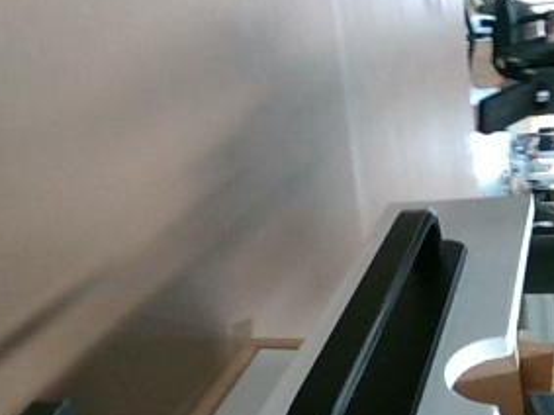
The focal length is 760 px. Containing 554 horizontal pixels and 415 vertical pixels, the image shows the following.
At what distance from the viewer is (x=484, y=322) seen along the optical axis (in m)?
0.277

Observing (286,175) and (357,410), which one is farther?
(286,175)

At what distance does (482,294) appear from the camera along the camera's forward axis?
0.971 ft

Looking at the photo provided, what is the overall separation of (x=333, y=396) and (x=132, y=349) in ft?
0.658

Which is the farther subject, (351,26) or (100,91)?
(351,26)

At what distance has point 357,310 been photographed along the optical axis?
250mm

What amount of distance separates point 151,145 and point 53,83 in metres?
0.081

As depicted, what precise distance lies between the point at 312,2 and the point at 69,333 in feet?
1.282

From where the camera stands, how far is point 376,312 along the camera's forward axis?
0.245 metres

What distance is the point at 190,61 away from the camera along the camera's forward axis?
44.5 cm

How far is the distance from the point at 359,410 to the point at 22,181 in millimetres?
167

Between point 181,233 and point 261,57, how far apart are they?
0.164 m

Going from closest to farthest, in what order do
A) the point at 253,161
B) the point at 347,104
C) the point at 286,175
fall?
1. the point at 253,161
2. the point at 286,175
3. the point at 347,104

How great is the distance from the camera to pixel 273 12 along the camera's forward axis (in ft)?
1.827

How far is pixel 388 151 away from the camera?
862 millimetres

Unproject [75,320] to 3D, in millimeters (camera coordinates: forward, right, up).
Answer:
(351, -88, -48)

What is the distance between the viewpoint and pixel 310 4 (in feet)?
2.080

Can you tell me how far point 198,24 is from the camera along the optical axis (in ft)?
1.492

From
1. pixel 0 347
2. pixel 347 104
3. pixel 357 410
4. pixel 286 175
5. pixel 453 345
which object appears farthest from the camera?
pixel 347 104

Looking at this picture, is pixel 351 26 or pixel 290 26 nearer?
pixel 290 26

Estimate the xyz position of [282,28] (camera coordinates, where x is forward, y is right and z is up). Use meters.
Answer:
(0.577, 0.005, 0.138)

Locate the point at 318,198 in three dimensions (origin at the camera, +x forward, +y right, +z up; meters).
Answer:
(0.642, 0.035, 0.008)
